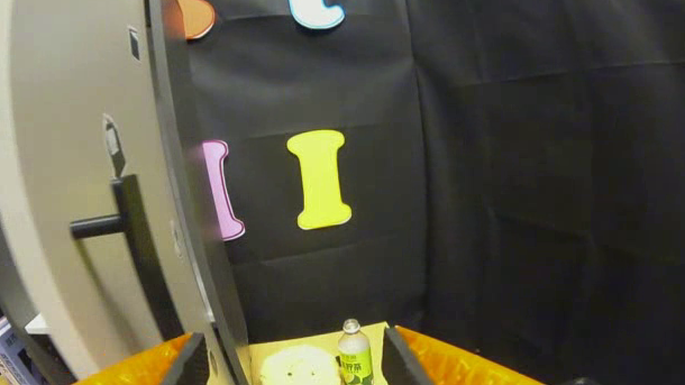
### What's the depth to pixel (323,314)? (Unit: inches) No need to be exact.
around 41in

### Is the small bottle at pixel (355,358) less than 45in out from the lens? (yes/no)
yes

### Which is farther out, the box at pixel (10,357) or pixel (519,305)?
pixel (519,305)

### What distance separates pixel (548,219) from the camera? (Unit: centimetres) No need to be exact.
around 68cm

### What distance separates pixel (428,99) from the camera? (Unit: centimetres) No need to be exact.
around 95cm

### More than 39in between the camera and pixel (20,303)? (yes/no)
no

